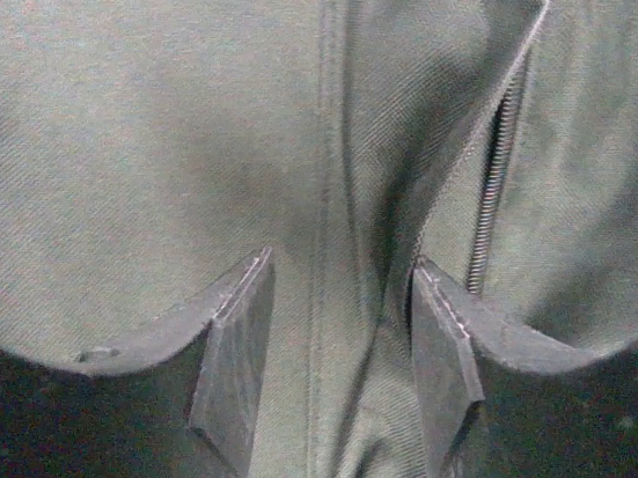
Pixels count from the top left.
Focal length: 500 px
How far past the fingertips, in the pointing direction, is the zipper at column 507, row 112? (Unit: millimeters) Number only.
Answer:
26
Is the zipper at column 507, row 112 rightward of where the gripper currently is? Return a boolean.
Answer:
true
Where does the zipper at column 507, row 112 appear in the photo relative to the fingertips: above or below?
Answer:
above
